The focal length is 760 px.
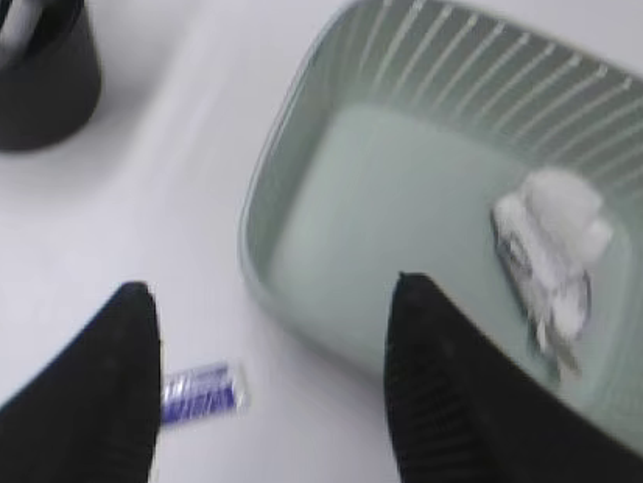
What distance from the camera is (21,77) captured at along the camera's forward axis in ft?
0.839

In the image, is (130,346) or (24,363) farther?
(24,363)

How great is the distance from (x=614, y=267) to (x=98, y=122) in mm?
252

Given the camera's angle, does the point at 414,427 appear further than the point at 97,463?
Yes

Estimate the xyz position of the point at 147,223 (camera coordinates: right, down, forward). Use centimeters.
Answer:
(-7.7, -0.8, 33.5)

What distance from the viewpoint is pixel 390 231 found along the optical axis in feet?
1.176

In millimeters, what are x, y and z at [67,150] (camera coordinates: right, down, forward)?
(-113, -40, 333)

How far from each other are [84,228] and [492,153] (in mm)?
189

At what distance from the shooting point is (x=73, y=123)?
0.320 metres

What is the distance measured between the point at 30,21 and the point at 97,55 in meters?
0.060

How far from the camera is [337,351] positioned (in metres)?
0.345

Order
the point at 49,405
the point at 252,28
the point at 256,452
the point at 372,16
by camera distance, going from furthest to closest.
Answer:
the point at 252,28, the point at 256,452, the point at 372,16, the point at 49,405

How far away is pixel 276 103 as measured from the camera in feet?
1.182

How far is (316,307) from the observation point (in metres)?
0.346

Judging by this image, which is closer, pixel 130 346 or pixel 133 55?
pixel 130 346

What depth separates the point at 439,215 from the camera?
1.194 feet

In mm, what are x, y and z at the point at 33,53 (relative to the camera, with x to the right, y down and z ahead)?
(-110, -72, 284)

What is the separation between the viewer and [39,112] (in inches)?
11.28

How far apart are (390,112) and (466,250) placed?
0.242ft

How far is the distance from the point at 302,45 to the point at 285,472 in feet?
0.645

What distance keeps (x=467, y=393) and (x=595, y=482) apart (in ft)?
0.060

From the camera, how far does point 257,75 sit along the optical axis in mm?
361

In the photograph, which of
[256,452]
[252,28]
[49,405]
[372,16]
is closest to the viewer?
[49,405]
